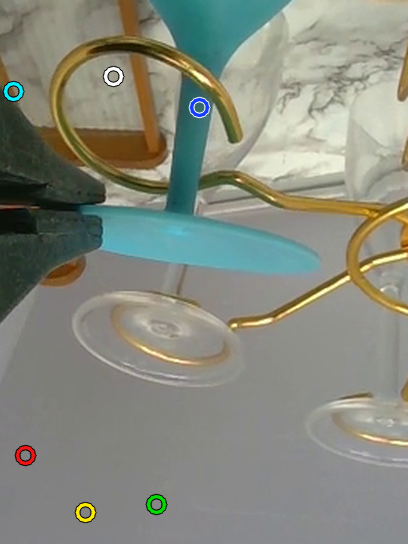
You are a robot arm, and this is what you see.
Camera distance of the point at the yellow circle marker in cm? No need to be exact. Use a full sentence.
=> The estimated depth of the point at the yellow circle marker from the camera is 52 cm.
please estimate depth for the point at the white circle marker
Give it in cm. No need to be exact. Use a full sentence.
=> The point at the white circle marker has a depth from the camera of 52 cm.
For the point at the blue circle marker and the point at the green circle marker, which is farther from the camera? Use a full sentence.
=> Comparing how far the point at the blue circle marker and the point at the green circle marker are from the camera, the farther is the point at the green circle marker.
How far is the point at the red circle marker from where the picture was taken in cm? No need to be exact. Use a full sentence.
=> Measured from the camera, the point at the red circle marker is 58 cm away.
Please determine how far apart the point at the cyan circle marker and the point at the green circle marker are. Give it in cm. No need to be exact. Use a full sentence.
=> The actual distance between the point at the cyan circle marker and the point at the green circle marker is close to 39 cm.
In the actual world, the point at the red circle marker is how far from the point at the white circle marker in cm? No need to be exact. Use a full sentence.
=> The Euclidean distance from the point at the red circle marker to the point at the white circle marker measures 36 cm.
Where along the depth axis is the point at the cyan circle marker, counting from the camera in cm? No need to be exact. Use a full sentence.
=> From the viewpoint of this photo, the point at the cyan circle marker is 55 cm away.
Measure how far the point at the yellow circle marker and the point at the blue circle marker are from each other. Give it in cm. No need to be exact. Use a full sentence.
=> The Euclidean distance from the point at the yellow circle marker to the point at the blue circle marker measures 45 cm.
